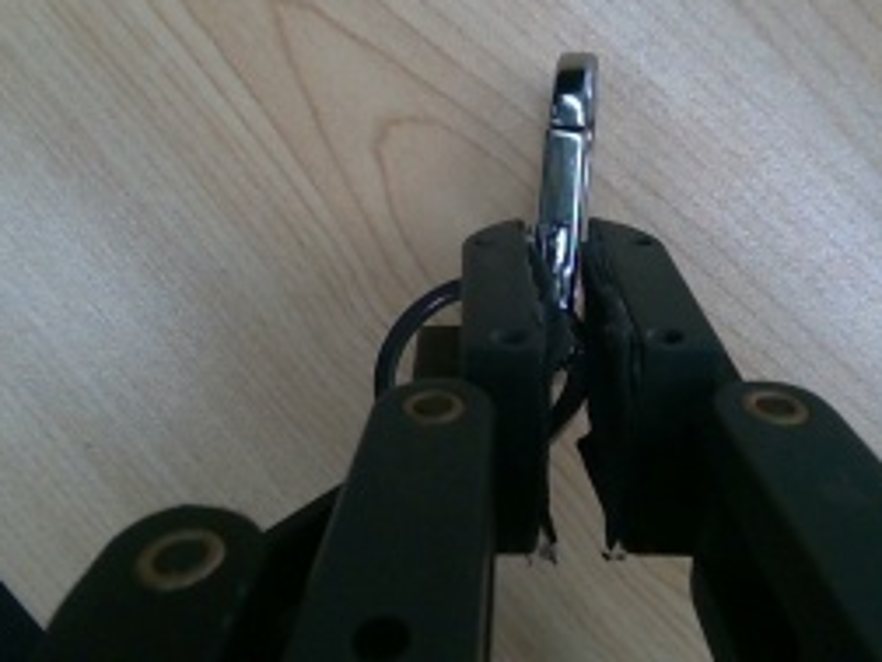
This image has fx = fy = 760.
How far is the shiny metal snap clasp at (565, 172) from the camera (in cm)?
9.6
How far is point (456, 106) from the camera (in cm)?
12.7
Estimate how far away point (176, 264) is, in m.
0.127
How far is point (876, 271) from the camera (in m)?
0.126
